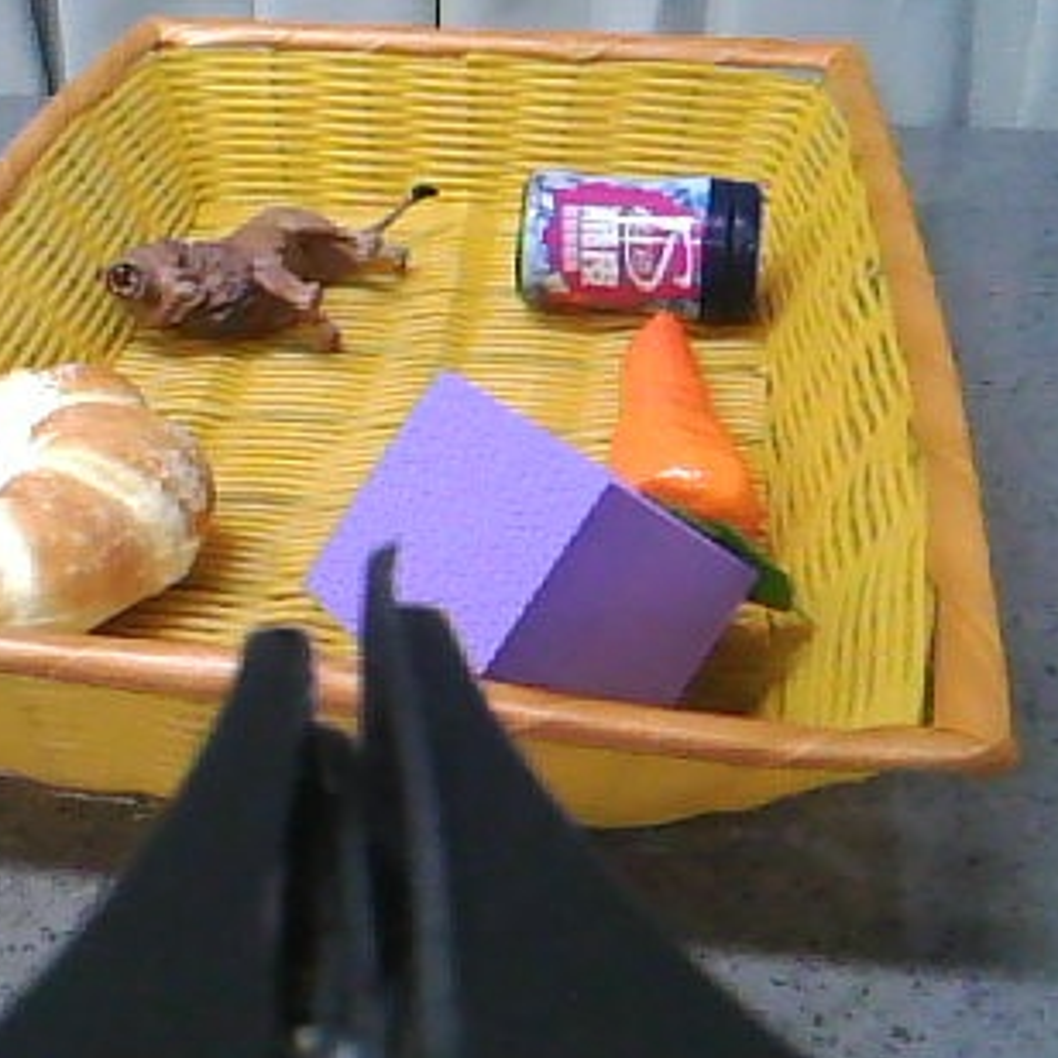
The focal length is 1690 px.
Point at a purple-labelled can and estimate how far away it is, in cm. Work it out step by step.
Location: (609, 242)
Edge pixels: (521, 236), (758, 252)
Apparent span = √((758 − 521)² + (252 − 236)²) = 238 px
Physical span ≈ 7.6 cm
Depth = focal length × physical span / apparent span = 1690 × 7.6 / 238 = 54.0 cm
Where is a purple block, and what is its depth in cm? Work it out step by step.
Location: (571, 585)
Edge pixels: (367, 477), (686, 679)
Apparent span = √((686 − 367)² + (679 − 477)²) = 378 px
Physical span ≈ 8.1 cm
Depth = focal length × physical span / apparent span = 1690 × 8.1 / 378 = 36.2 cm
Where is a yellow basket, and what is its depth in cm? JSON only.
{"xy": [204, 121], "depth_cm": 66.9}
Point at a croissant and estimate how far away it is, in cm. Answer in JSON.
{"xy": [80, 516], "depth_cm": 40.7}
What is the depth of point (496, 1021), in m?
0.069
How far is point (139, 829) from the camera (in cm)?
38.4
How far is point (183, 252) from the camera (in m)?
0.562
